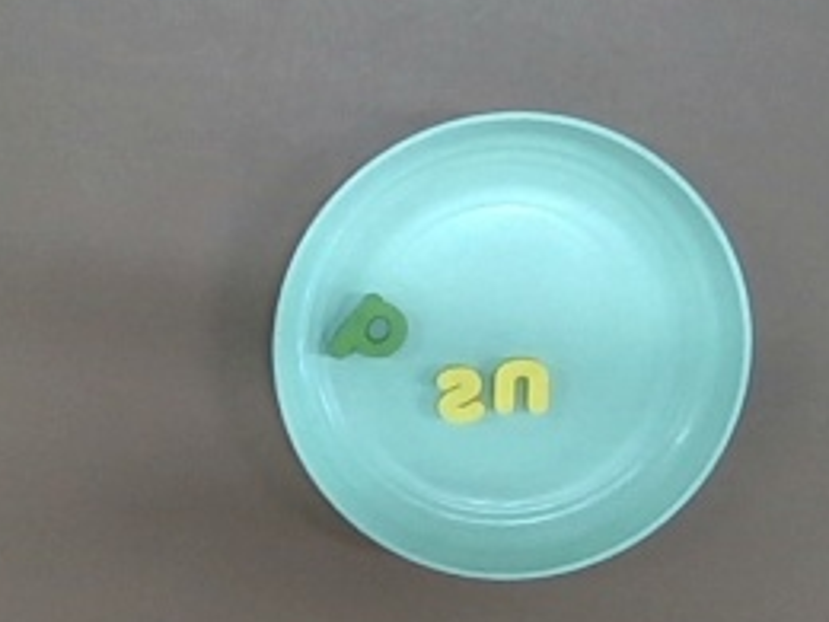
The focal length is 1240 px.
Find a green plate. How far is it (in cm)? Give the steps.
Position in the image: (514, 317)
Opposite edges: (344, 513), (680, 177)
Apparent span = √((680 - 344)² + (513 - 177)²) = 475 px
Real span ≈ 19.7 cm
Depth = focal length × real span / apparent span = 1240 × 19.7 / 475 = 51.4 cm
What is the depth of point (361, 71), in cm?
51.5
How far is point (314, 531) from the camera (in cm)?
55.7
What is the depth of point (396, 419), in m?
0.539
